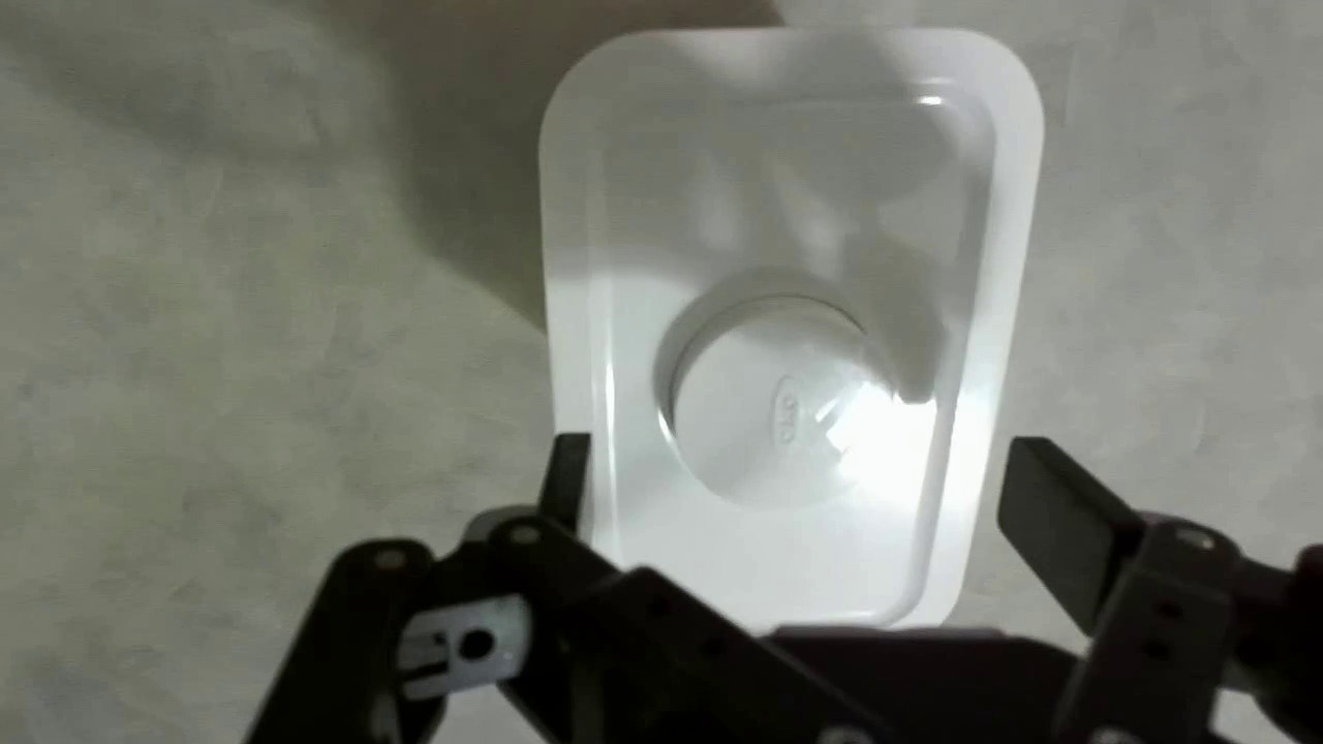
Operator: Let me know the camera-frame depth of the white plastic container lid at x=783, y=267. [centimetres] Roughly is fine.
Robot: 17 cm
